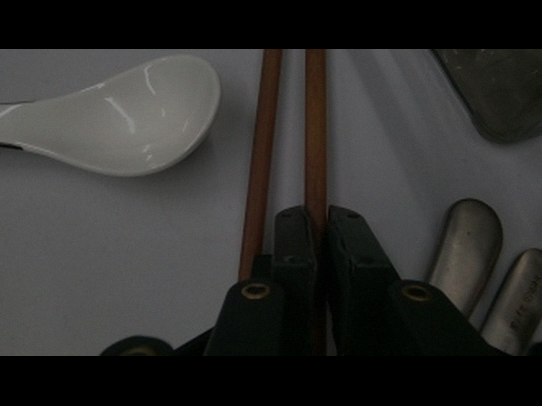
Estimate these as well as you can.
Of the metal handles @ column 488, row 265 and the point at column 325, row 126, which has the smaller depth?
the metal handles @ column 488, row 265
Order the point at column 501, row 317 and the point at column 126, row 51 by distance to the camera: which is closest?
the point at column 501, row 317
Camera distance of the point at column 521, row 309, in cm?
10 centimeters
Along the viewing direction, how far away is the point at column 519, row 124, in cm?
11 centimeters
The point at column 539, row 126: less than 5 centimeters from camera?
no
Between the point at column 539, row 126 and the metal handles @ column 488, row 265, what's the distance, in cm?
5 centimeters
